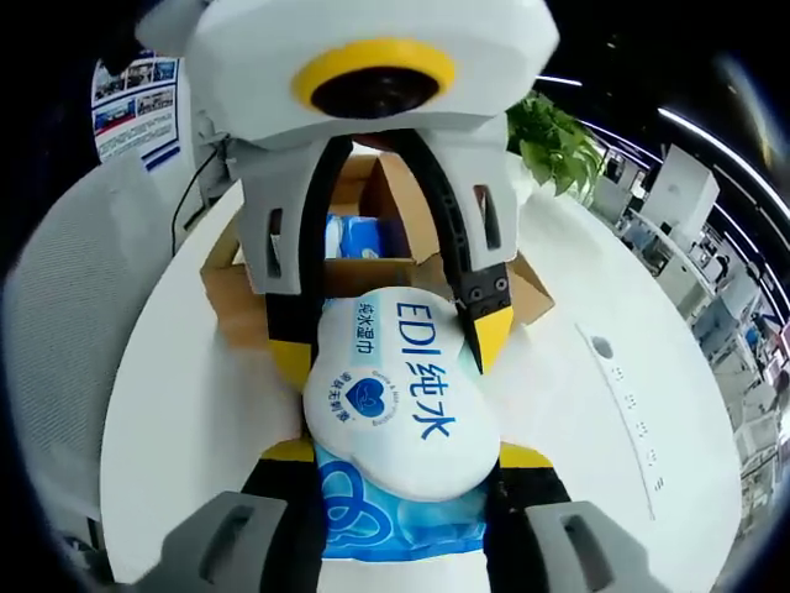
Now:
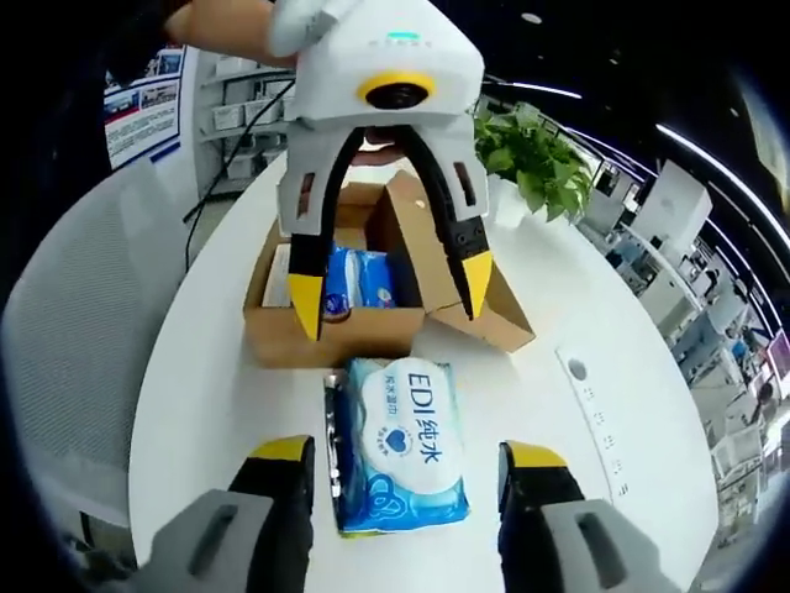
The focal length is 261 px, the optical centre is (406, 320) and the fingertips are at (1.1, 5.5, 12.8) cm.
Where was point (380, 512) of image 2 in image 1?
[342, 533]
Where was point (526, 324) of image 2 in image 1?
[541, 287]
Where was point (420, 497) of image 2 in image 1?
[417, 507]
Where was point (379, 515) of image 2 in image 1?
[340, 540]
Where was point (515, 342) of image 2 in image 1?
[532, 311]
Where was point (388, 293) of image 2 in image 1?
[375, 253]
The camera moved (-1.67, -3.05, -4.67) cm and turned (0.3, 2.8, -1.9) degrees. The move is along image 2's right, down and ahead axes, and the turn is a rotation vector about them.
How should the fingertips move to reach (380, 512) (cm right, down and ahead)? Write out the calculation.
In image 1: (342, 533)
Lens distortion: too large to triangulate
Estimated depth ≈ 13.7 cm
Right of the camera ≈ -1.7 cm
Down from the camera ≈ 12.5 cm
From the fingertips = (right, down, depth) - fingertips = (-1.7, 12.5, 13.7) - (1.1, 5.5, 12.8) = (-2.8, 7.0, 0.9) cm
If I closed now, would that point be between the fingertips? no
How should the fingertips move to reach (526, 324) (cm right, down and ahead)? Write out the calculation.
In image 1: (541, 287)
Lens distortion: small
With the camera's turn undone = (541, 287) rotated by (-0.3, -2.8, 1.9) degrees = (526, 293)
Shift in y = 293 - 324 = -31 px
Pixels from centre = 293 - 320 = -27 px
Depth = (focal length × move down - pixels from centre × move ahead) / shift = (261 × (-3.05) - (-27) × (-4.67)) / (-31) = (-796.05 - 126.09) / (-31) = -922.14 / (-31) = 29.7 cm
Right of the camera ≈ 14.7 cm
Down from the camera ≈ 0.4 cm
From the fingertips = (right, down, depth) - fingertips = (14.7, 0.4, 29.7) - (1.1, 5.5, 12.8) = (13.6, -5.1, 16.9) cm
If I closed now, would that point be between the fingertips? no
